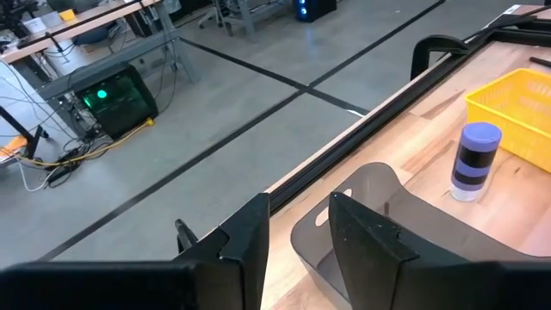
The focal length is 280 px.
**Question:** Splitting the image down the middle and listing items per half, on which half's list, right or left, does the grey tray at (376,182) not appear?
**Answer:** left

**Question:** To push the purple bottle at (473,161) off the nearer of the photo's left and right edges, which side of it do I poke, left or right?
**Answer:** left

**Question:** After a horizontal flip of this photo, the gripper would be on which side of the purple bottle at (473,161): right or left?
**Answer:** right

